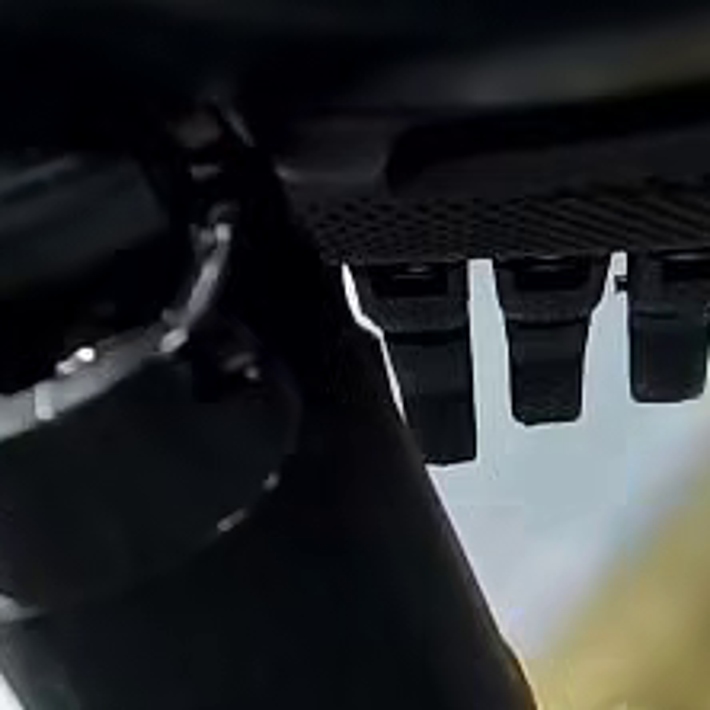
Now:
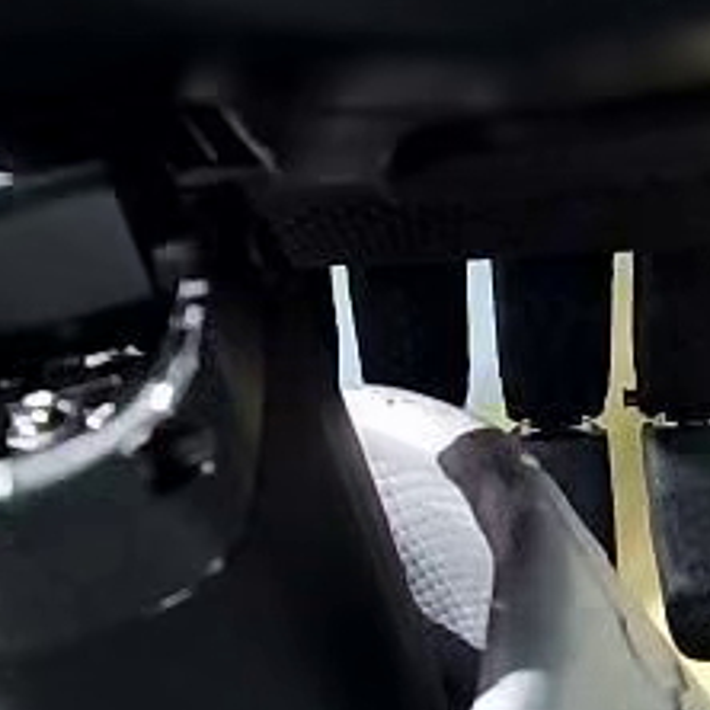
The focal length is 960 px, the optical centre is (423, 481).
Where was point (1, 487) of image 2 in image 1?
moved
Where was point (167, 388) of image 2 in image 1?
moved
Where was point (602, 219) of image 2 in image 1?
on the gripper
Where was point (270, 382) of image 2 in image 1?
on the gripper
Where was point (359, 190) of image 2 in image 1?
on the gripper
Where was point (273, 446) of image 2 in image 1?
on the gripper
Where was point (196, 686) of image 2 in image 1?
on the gripper
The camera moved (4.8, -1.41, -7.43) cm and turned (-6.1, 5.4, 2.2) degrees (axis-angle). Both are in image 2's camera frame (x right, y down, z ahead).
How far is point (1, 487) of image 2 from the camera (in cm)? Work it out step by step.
In image 1: it moved, so can't triangulate
Depth by eye ≈ 5.3 cm
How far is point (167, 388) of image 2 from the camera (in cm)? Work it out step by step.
In image 1: it moved, so can't triangulate
Depth by eye ≈ 5.3 cm
